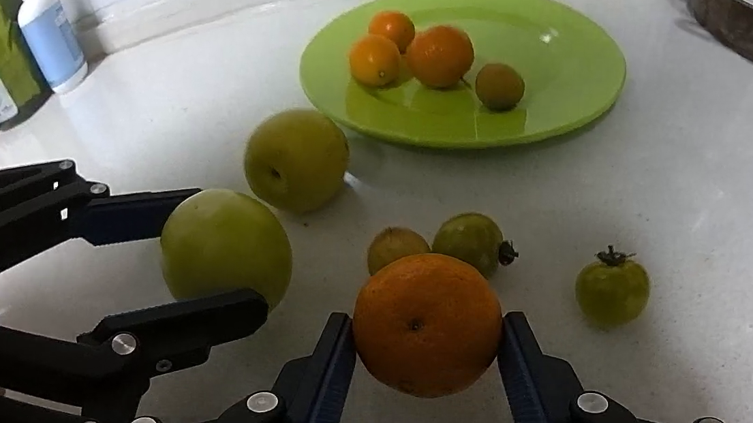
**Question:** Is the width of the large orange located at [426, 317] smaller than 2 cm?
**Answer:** No.

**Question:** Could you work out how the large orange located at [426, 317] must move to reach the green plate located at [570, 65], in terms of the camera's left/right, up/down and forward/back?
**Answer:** 9.8 cm to the right, 12.5 cm up and 16.1 cm forward.

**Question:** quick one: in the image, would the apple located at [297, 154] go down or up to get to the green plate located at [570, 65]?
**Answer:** Up.

